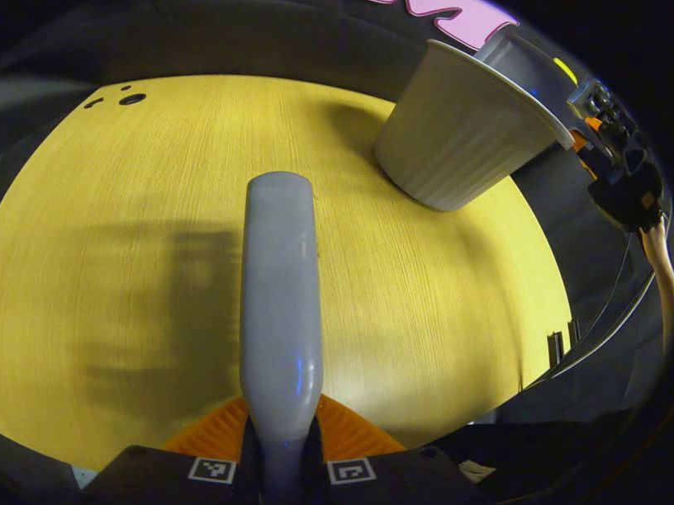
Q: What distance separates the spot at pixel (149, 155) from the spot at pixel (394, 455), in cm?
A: Around 39.5 cm
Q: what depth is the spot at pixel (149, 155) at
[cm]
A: Around 25.8 cm
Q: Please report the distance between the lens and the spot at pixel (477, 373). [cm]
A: Around 28.1 cm
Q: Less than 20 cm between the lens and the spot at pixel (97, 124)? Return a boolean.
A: False
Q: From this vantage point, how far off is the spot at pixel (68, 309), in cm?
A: Around 14.2 cm
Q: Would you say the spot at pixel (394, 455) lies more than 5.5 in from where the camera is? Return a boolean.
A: False
